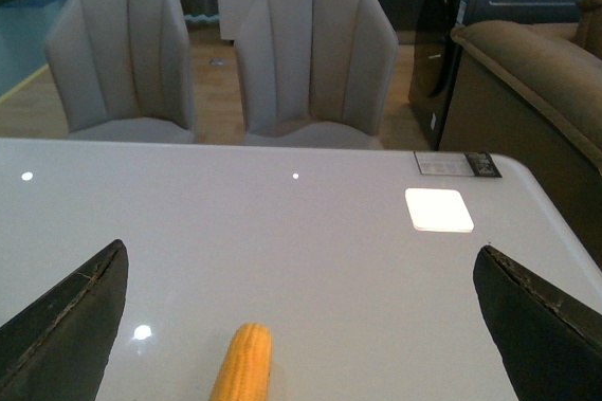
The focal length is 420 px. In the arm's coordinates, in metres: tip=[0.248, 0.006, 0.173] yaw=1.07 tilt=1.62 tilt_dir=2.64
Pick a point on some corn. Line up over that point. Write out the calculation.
Corn: at (240, 368)
Where the gripper would land: below the image
Error right in the image ~ -0.040 m
Error up in the image ~ 0.172 m
Image right, in the arm's axes = (cos(yaw), sin(yaw)) = (cos(1.07), sin(1.07)) = (0.480, 0.877)
Image up, in the arm's axes = (-sin(yaw), cos(yaw)) = (-0.877, 0.480)
Move = error right * image right + error up * image up = -0.040 * (0.480, 0.877) + 0.172 * (-0.877, 0.480) = (-0.170, 0.047) m
Goal = tip + move = (0.248, 0.006) + (-0.170, 0.047) = (0.078, 0.053) m
Length of the move = sqrt((-0.170)**2 + 0.047**2) = 0.176 m
Lined up to begin with (within 0.02 m)? 0.176 >= 0.02, so no
